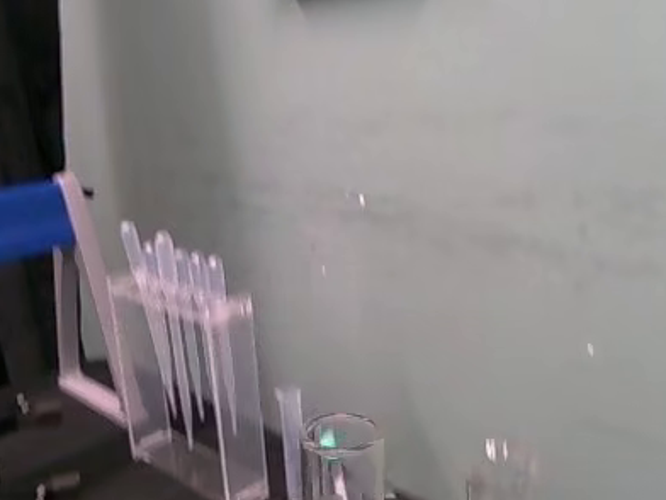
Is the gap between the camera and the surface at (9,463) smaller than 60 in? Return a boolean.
True
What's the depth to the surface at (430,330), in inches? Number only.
34.5
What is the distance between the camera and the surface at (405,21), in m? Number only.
0.804
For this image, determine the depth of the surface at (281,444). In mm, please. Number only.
682
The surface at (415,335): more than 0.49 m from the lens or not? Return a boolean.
True
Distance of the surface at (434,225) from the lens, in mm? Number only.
837
